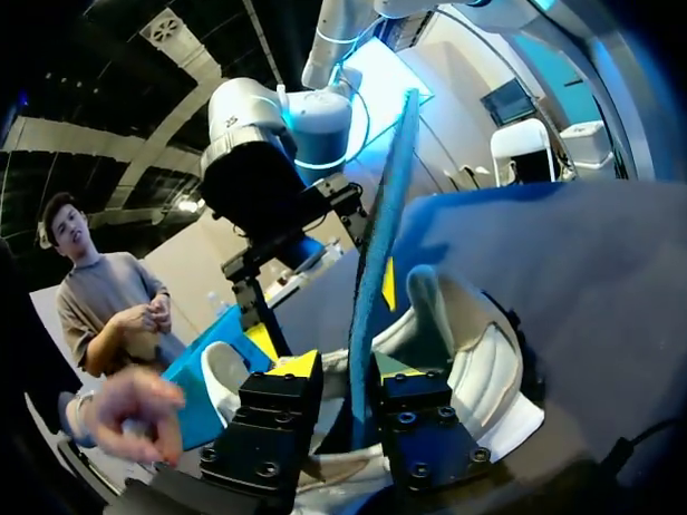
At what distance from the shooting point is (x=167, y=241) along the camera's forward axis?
6.817 feet

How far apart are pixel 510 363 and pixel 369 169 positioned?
2050 millimetres

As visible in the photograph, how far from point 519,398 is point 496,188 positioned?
475mm

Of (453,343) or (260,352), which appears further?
(260,352)

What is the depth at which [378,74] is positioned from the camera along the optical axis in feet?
4.403

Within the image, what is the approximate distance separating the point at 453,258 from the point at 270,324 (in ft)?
0.952

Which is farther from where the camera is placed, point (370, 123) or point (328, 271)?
point (370, 123)

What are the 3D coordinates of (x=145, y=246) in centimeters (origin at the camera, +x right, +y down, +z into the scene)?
(-493.4, -29.2, 434.5)

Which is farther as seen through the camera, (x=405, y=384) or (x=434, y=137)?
(x=434, y=137)

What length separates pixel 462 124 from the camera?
1.860m

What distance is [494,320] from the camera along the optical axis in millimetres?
86

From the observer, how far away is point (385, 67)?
4.239 feet

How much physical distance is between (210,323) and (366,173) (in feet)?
7.154

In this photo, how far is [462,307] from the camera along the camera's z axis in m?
0.091

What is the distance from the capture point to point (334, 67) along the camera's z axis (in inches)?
18.88

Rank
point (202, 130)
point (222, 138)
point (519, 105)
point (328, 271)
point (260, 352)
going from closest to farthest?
point (222, 138)
point (260, 352)
point (328, 271)
point (519, 105)
point (202, 130)

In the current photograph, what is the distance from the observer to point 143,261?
183.0 cm

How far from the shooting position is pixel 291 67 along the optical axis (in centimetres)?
364.8

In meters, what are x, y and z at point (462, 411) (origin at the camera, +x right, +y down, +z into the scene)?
(0.048, 0.062, 0.071)

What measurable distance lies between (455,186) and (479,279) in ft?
6.462

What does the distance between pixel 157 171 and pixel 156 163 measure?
9.64 inches

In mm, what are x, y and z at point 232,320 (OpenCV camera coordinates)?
(-238, 134, 453)

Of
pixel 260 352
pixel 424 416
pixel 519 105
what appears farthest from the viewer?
pixel 519 105
